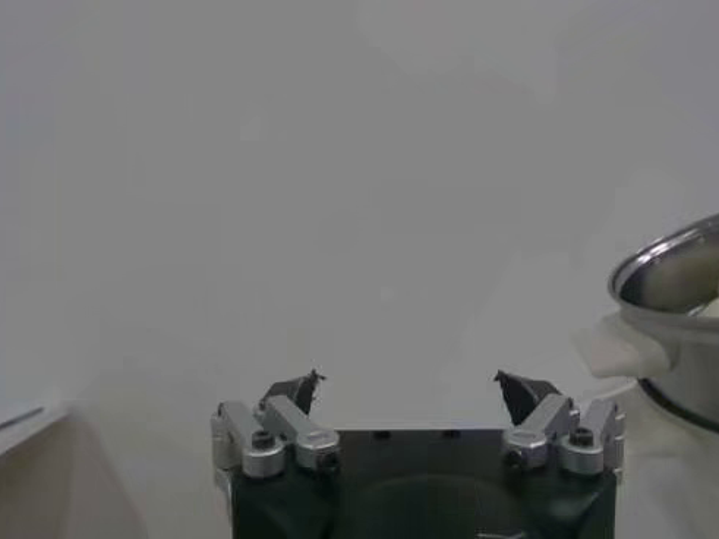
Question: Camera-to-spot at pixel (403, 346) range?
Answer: Around 65.4 cm

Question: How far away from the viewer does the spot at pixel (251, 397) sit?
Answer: Around 67.5 cm

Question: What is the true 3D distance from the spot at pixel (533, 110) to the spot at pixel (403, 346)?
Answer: Around 34.6 cm

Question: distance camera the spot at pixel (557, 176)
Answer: Around 60.6 cm

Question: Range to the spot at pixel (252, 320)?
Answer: Around 65.7 cm

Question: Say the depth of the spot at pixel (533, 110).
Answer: Around 59.5 cm

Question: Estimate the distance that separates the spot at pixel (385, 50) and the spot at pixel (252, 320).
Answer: Around 38.5 cm

